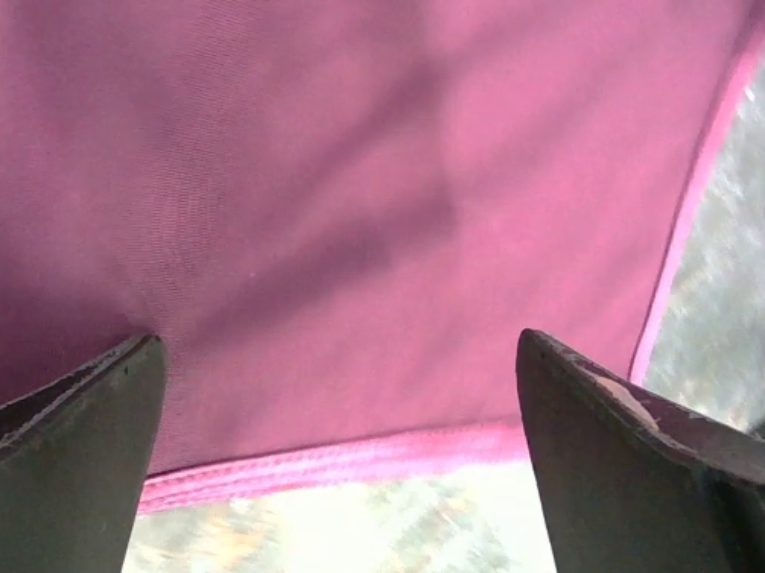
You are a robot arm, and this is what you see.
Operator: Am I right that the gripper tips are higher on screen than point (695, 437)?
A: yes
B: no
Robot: A
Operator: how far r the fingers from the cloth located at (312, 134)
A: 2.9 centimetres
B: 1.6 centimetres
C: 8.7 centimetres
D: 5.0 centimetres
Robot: D
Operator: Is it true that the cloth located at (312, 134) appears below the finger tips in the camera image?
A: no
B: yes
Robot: A
